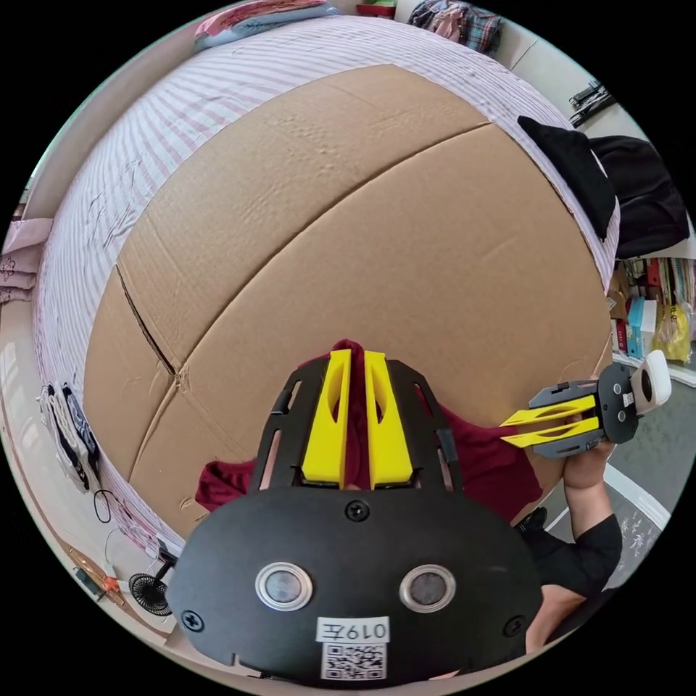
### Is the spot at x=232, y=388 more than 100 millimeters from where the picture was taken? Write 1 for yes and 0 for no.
1

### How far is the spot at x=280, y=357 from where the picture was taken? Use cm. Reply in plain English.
The spot at x=280, y=357 appears at a camera distance of 23.5 centimeters.

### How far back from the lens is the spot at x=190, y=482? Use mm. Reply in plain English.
The spot at x=190, y=482 lies at roughly 265 millimeters from the camera.

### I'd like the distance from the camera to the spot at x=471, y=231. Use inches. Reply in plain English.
The z-distance from the camera to the spot at x=471, y=231 is 8.5 inches.

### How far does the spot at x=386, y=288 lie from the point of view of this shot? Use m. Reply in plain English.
The depth of the spot at x=386, y=288 is 0.226 meters.

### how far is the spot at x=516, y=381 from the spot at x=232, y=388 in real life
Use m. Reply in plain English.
From the spot at x=232, y=388 to the spot at x=516, y=381 it is 0.402 meters.

